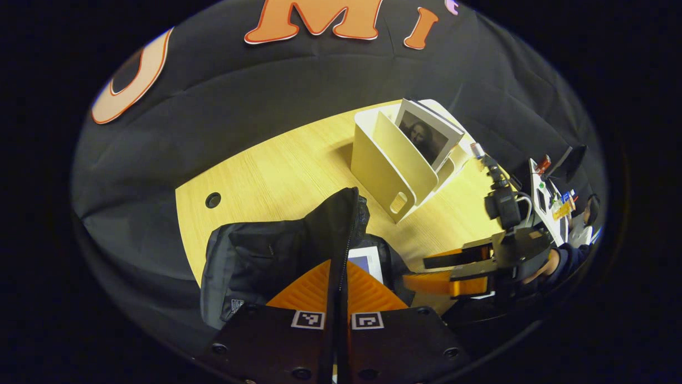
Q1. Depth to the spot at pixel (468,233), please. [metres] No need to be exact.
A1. 0.41 metres

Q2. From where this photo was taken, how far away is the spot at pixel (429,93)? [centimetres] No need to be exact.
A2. 68 centimetres

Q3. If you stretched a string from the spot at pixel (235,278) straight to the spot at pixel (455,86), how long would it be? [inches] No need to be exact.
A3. 47 inches

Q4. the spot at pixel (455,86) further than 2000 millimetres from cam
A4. No

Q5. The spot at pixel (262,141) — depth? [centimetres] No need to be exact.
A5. 54 centimetres

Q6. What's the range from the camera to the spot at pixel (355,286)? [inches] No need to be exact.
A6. 4 inches

